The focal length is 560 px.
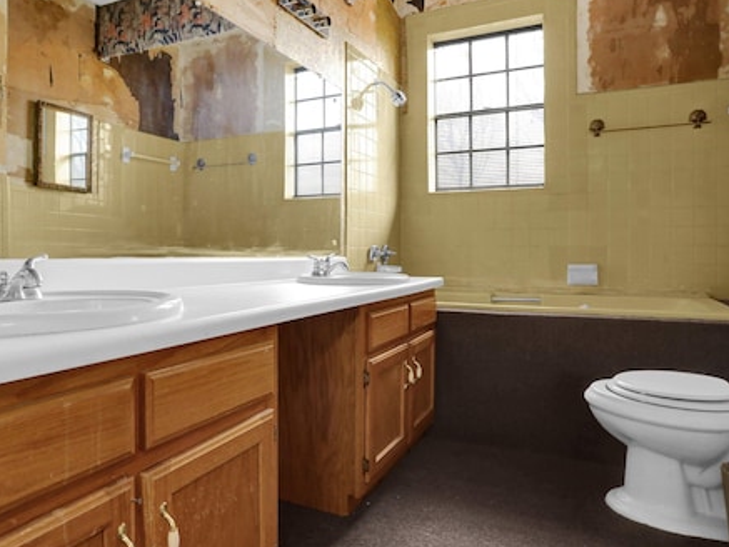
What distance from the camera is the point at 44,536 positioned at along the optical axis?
2.35ft

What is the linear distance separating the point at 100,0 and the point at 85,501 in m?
1.26

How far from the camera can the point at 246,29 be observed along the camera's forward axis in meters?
2.10

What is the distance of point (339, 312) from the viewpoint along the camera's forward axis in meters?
1.81

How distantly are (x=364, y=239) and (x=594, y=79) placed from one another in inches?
63.9

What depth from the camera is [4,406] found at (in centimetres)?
66

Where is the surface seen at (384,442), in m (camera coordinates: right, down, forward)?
(0.07, 0.60, 2.03)

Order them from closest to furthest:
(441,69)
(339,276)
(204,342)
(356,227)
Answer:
(204,342)
(339,276)
(356,227)
(441,69)

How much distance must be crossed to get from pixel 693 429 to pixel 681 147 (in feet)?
6.60

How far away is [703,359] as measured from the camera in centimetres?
230

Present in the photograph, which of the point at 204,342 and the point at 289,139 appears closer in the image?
the point at 204,342

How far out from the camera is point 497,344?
255 cm

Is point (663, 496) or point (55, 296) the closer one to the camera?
point (55, 296)

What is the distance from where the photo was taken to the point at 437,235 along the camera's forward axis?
3.66 m

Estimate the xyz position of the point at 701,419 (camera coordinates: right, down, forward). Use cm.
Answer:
(98, 42, 174)

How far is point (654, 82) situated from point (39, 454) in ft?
11.4

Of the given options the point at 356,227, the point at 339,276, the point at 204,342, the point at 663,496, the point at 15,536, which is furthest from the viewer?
the point at 356,227

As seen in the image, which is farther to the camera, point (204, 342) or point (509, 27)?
point (509, 27)

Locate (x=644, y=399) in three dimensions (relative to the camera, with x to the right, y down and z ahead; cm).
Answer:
(86, 38, 181)

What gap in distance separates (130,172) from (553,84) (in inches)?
106

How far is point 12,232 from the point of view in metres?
1.20

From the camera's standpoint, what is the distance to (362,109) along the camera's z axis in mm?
3127

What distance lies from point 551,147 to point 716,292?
117 cm
